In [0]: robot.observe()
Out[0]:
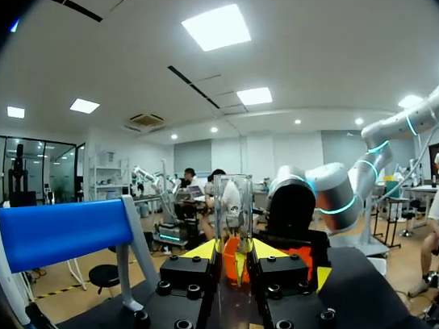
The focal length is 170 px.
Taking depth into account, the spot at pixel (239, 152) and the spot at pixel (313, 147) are 2.41 meters apart.
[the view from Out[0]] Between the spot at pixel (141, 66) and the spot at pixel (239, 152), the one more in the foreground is the spot at pixel (141, 66).
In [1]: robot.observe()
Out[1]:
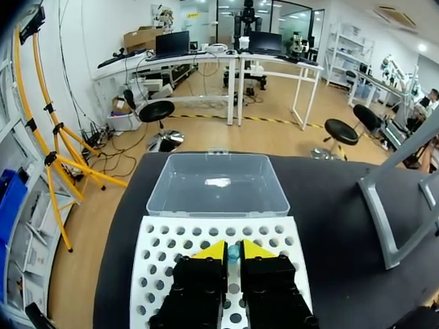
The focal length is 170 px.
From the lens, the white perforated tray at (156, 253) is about 0.11 meters away.
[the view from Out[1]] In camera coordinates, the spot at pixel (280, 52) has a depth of 1.47 meters.
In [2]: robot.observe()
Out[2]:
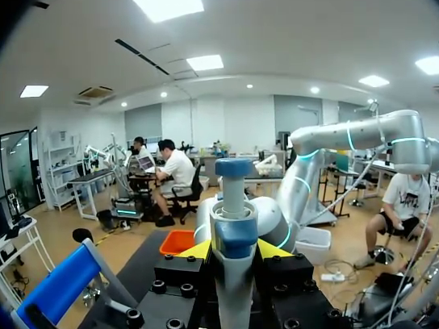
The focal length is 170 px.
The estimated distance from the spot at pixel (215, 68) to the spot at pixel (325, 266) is 3.73 meters.
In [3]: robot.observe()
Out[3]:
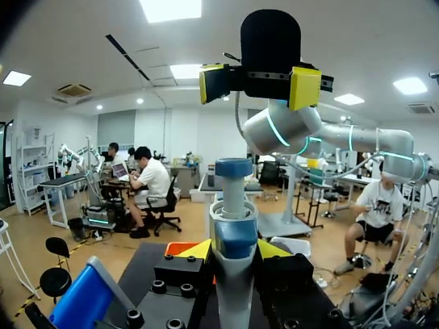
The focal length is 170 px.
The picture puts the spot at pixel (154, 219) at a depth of 2.50 meters.
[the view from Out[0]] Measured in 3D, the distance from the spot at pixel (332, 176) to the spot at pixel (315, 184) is 0.05 meters.
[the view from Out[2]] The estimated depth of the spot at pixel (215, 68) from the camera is 3.16 meters.
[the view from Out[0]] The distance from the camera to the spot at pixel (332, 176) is 0.32 meters.
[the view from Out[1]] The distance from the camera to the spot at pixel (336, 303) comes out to 0.11 meters.
